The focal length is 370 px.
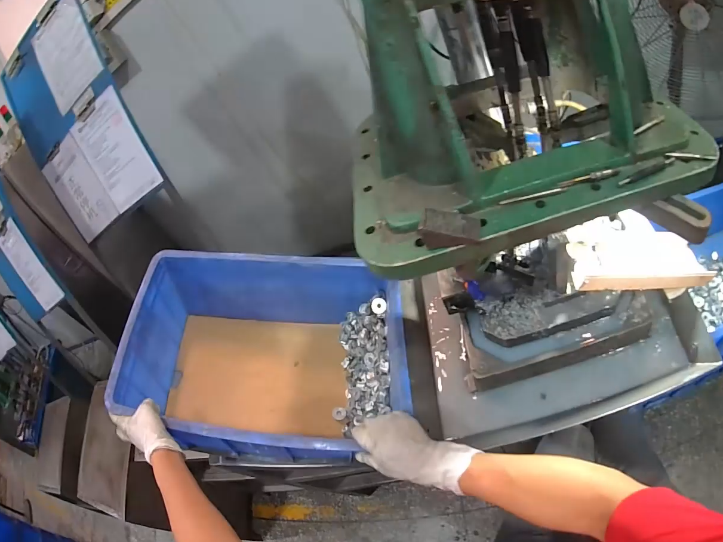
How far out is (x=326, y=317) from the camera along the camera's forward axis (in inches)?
33.81

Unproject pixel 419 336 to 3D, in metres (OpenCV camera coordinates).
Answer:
(0.099, 0.115, 0.630)

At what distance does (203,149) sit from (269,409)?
1.08m

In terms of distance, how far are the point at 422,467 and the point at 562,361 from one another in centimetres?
25.6

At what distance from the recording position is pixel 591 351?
0.45 metres

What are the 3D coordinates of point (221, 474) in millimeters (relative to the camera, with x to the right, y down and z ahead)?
(-482, 654, 1005)

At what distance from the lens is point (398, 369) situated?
1.893 feet

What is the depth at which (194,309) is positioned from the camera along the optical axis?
2.743ft

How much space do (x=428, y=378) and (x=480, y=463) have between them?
0.703 feet

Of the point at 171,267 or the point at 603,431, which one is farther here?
the point at 171,267

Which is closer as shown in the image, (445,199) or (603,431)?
(445,199)

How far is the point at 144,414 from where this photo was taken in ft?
1.48

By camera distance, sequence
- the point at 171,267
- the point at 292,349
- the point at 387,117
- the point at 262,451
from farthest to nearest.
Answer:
the point at 292,349
the point at 171,267
the point at 262,451
the point at 387,117

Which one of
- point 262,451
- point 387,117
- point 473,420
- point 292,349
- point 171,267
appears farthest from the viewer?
point 292,349

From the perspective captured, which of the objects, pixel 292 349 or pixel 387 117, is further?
pixel 292 349

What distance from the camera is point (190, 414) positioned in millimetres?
738

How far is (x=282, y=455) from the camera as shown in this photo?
62.5cm

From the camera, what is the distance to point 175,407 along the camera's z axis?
0.72m

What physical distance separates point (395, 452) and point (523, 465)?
0.17 m

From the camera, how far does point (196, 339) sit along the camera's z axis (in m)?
0.81

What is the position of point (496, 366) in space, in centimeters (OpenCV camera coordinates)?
(19.1, 14.0, 48.9)

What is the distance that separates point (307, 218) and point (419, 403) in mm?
1277

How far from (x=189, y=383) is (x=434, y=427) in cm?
56.3
